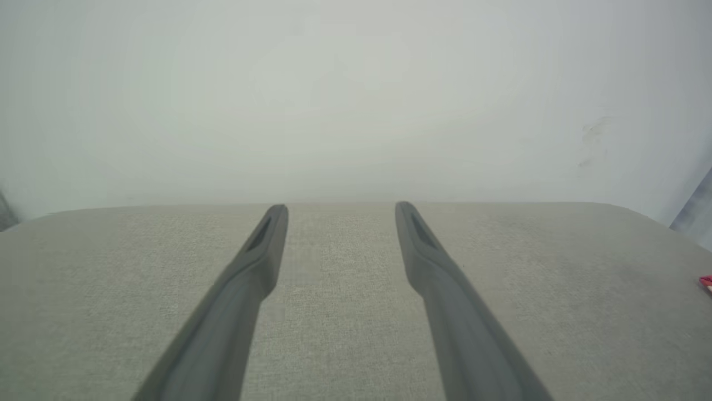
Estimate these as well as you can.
Q1. Along the viewing direction, how far away is pixel 364,110? No need to be exact. Spell it out.
A1. Fifty-seven centimetres.

Q2. Can you tell how far pixel 495,81 is from the camera? No need to be exact. Spell it out.
A2. Fifty-eight centimetres.

Q3. Determine the distance from pixel 599,308 to pixel 404,30. No need to be exact. Spell it out.
A3. Fifty-two centimetres.

Q4. Relative to the camera, is pixel 257,103 nearer than pixel 599,308? Answer yes or no.
A4. No.

